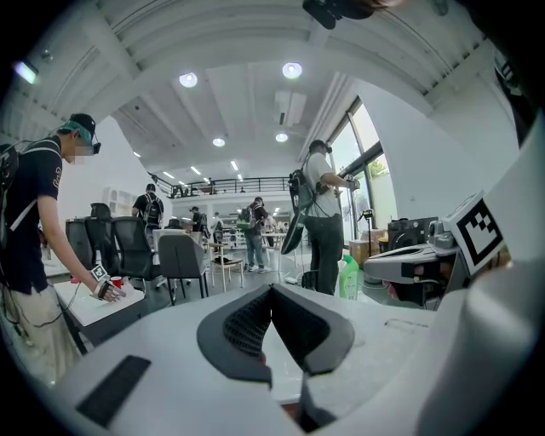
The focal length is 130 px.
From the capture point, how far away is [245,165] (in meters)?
6.568

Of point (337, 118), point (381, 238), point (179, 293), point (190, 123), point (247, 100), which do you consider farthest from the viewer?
point (190, 123)

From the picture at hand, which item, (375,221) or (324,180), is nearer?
(324,180)

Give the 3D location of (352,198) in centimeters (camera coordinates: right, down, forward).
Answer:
(260.8, -64.6, 369.7)

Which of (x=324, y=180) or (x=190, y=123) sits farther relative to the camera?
(x=190, y=123)

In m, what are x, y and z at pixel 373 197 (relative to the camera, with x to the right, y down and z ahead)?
(2.679, -0.553, 2.848)

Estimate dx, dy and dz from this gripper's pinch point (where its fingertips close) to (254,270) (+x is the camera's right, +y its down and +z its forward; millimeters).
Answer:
(-368, 1021, 2454)

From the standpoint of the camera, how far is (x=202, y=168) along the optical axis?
642.7cm

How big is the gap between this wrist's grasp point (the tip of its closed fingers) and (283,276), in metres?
2.296

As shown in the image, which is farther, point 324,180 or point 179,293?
point 179,293

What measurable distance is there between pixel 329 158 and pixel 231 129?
4.796 m

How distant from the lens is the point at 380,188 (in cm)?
260.0

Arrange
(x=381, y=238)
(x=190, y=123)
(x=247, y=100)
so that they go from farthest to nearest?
(x=190, y=123) → (x=247, y=100) → (x=381, y=238)

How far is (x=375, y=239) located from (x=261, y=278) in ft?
8.035

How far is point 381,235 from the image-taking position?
2275 mm

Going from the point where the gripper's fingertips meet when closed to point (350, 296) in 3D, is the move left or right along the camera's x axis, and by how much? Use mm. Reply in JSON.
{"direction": "right", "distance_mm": 328}

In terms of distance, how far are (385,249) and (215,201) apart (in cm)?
640.3

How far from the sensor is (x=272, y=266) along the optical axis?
9.469 feet

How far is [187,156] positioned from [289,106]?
5.851 metres

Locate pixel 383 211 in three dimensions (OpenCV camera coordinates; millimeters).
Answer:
(2734, -180, 2556)

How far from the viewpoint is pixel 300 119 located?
4.553 metres

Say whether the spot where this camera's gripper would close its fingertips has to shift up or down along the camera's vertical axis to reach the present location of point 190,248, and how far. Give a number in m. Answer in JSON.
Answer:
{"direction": "down", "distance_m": 0.203}

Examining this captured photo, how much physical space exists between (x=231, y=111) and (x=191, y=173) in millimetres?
4147

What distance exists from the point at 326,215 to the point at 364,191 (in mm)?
3120

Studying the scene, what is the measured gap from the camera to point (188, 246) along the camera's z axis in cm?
99.8

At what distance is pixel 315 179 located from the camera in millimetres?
1115

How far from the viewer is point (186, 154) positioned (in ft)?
19.575
